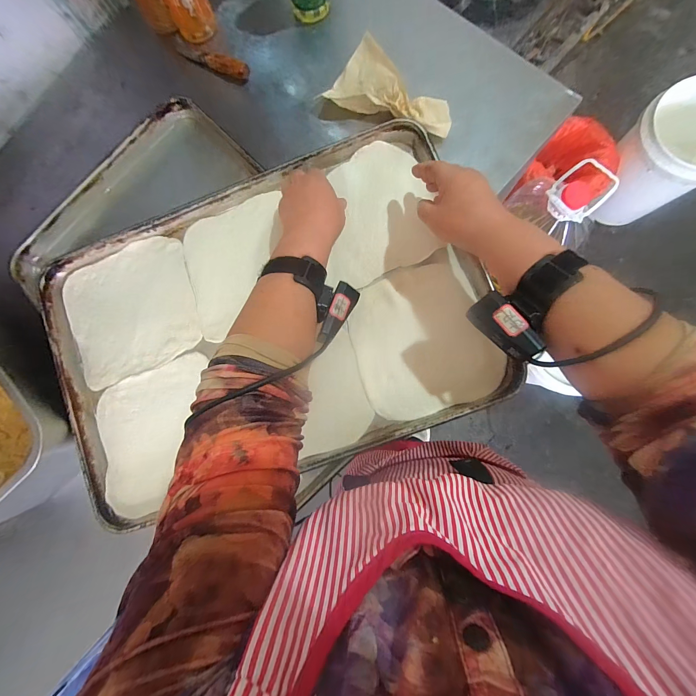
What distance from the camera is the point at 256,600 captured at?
0.570 feet

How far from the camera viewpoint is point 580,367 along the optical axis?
248mm

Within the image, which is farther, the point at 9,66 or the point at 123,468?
the point at 9,66

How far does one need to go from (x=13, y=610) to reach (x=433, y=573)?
838 mm

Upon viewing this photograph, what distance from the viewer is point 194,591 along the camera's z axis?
158mm

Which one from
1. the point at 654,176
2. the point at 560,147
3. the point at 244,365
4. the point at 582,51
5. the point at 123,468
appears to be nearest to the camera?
the point at 244,365

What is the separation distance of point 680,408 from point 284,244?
0.352m

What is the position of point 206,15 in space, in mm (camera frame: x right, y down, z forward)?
(-254, -597, 544)

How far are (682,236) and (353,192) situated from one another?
1603 mm

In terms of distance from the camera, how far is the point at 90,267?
0.476m

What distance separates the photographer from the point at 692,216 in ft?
4.005

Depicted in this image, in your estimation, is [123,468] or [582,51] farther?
[582,51]

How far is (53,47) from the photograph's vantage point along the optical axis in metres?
0.574

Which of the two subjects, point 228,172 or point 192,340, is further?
point 228,172

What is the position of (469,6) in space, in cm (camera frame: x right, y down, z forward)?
(38.8, -109.1, 96.9)

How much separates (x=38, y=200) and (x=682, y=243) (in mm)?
2103

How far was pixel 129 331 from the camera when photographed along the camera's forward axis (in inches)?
17.67

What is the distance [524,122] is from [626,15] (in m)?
1.480

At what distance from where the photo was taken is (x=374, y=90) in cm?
51.8

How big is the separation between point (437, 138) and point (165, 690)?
0.659 m

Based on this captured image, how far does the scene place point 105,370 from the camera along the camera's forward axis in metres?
0.447

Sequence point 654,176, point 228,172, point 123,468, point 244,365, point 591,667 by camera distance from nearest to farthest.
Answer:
point 591,667 < point 244,365 < point 123,468 < point 228,172 < point 654,176

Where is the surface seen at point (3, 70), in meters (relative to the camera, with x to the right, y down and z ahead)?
(-0.667, -0.538, 0.587)
